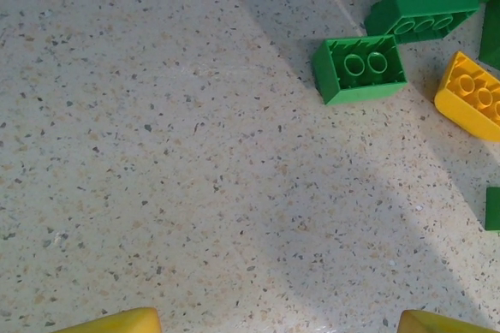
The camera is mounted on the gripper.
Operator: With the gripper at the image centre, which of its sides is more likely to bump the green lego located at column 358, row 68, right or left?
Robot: right
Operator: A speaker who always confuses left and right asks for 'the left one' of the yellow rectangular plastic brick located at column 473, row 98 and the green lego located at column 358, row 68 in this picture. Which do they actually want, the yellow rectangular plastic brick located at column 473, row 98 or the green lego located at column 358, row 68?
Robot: the yellow rectangular plastic brick
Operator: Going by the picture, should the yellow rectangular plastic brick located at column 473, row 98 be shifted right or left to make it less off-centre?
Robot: left
